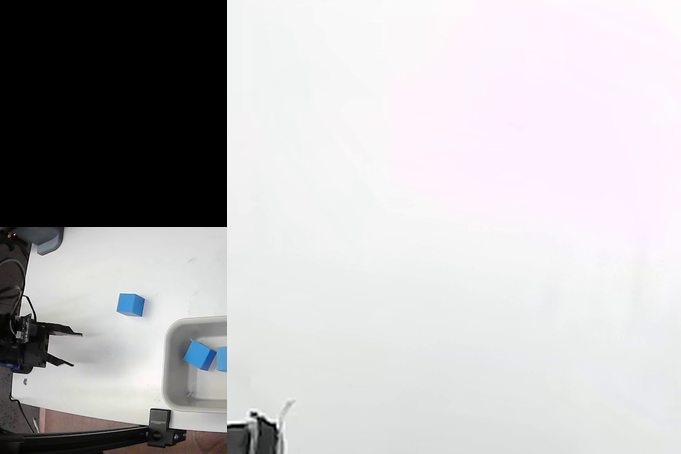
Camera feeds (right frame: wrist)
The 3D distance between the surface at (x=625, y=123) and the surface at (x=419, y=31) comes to 0.04 meters.
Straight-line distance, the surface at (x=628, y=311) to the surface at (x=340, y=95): 0.06 meters.
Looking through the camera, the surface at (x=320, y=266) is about 0.24 meters away.
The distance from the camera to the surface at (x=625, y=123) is 0.25 meters.
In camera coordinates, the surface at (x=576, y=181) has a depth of 0.25 meters.
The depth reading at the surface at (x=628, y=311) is 0.24 meters.
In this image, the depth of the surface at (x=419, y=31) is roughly 0.26 meters.
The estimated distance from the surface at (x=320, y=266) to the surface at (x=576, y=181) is 0.05 meters.
